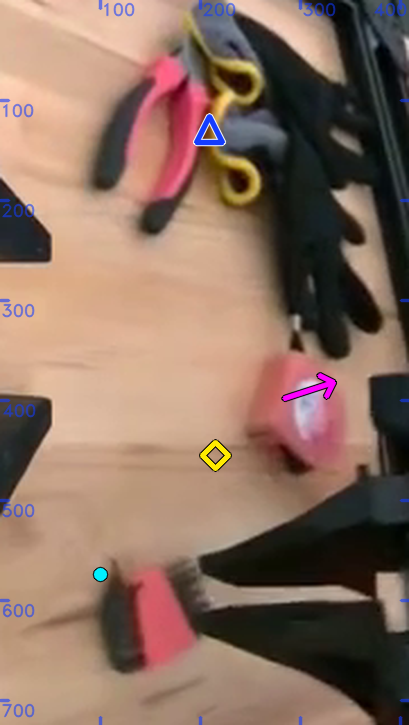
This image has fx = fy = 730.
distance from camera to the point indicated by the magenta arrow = 44.2cm
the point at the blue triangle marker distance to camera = 41.5cm
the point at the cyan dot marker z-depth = 31.5cm
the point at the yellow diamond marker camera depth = 38.3cm
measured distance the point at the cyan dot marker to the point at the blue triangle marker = 24.8cm
